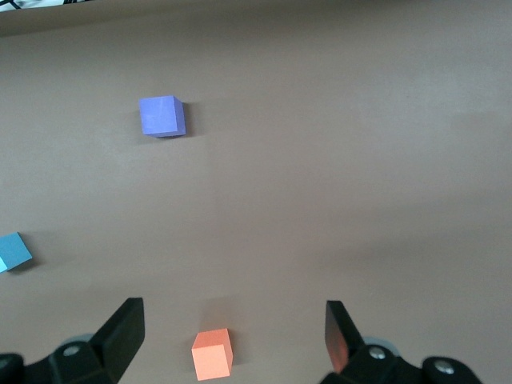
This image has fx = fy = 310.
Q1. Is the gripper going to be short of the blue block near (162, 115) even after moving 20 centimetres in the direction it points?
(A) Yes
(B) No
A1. (A)

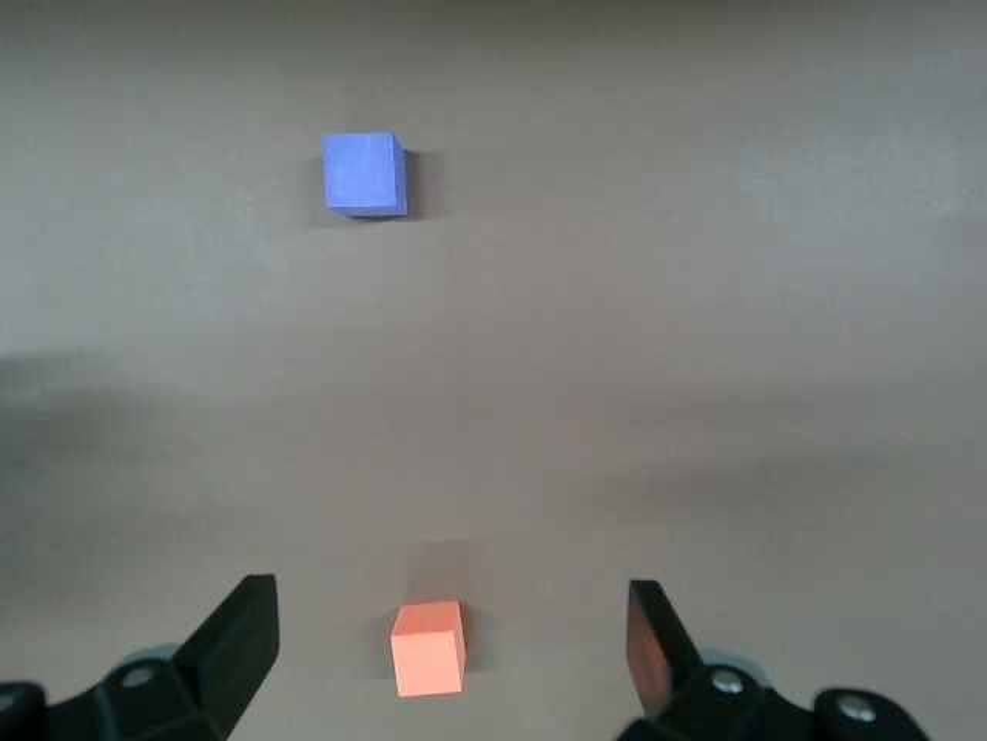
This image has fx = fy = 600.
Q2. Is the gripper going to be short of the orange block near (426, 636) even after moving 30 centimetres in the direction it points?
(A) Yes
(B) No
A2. (A)

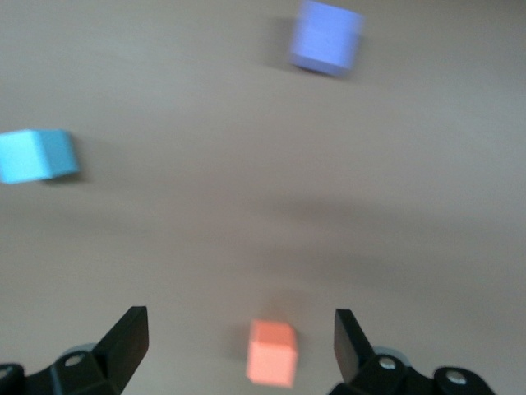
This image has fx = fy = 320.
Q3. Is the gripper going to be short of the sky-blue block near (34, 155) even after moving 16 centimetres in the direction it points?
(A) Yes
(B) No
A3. (A)

